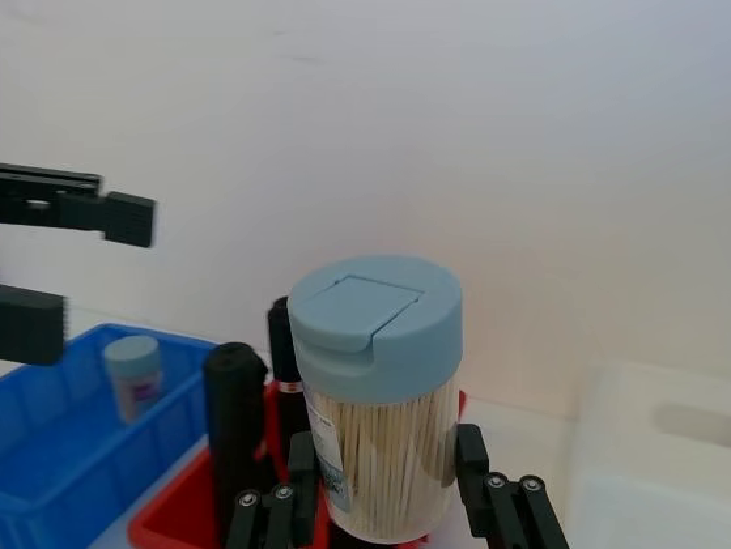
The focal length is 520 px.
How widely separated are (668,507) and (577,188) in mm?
280

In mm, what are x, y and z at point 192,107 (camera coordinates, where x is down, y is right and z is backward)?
(-187, -193, -584)

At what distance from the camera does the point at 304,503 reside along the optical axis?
14.4 centimetres

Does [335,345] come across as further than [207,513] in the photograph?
No

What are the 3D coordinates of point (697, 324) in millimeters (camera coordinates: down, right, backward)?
(45, 299, -453)

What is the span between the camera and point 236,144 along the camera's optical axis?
0.58m

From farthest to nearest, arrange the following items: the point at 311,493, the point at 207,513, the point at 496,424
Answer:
the point at 496,424 > the point at 207,513 > the point at 311,493

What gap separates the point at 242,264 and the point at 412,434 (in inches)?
20.91

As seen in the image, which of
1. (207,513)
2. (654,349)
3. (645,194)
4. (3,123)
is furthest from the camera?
(3,123)

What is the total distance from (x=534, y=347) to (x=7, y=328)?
0.47 m

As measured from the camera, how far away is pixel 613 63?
0.41 m

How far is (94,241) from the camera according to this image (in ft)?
2.36

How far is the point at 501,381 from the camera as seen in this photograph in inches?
21.72

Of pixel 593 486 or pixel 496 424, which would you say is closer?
pixel 593 486

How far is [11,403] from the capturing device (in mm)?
484

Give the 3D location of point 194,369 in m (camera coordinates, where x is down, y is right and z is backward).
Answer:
(0.102, -0.183, -0.552)

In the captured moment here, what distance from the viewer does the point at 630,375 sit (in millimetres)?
416

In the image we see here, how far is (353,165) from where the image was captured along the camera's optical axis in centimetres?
53.2

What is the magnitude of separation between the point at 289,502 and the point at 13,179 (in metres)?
0.15

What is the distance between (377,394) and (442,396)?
20 millimetres

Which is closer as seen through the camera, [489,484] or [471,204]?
[489,484]

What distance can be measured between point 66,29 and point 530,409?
68.9 centimetres

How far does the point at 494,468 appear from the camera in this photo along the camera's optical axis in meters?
0.47
